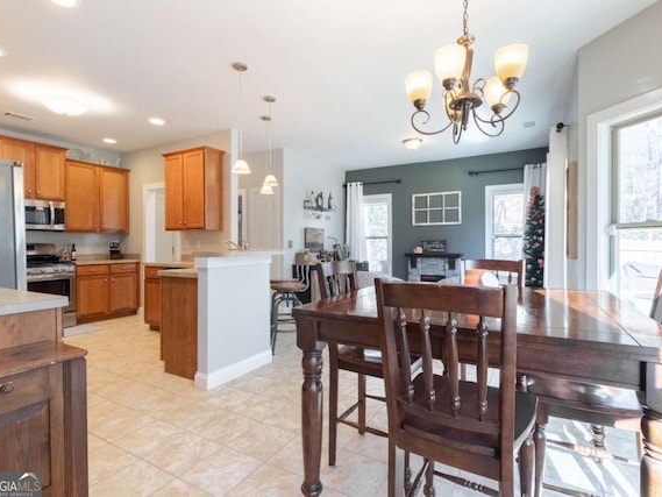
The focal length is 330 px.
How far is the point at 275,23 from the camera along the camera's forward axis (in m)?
2.40

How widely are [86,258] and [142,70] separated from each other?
377 centimetres

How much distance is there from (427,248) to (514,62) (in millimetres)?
4886

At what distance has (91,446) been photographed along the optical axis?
6.55 ft

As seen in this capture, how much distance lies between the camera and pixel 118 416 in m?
2.36

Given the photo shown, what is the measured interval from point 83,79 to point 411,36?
10.1ft

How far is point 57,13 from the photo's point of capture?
7.63ft

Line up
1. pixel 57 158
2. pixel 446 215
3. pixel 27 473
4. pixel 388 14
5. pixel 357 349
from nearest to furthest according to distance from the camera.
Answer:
pixel 27 473 → pixel 357 349 → pixel 388 14 → pixel 57 158 → pixel 446 215

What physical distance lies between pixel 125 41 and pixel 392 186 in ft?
16.8

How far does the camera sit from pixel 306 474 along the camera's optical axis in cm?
150

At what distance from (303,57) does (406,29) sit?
89 centimetres

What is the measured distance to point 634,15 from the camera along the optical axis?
2.29 meters

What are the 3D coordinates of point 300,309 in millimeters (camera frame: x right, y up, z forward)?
(-129, -262, 1441)

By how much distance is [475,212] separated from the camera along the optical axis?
19.9 feet

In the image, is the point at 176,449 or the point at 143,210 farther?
the point at 143,210

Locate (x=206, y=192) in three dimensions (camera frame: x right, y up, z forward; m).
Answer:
(-1.65, 0.74, 4.47)

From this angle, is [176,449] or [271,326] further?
[271,326]

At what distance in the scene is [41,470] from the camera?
125 cm

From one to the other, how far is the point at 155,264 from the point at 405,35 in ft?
13.7

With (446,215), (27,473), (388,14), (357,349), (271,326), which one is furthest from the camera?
(446,215)

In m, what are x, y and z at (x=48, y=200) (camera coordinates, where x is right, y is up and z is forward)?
(-3.91, 0.66, 4.72)

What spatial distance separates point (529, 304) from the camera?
1530 millimetres

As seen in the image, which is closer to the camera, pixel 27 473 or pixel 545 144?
pixel 27 473
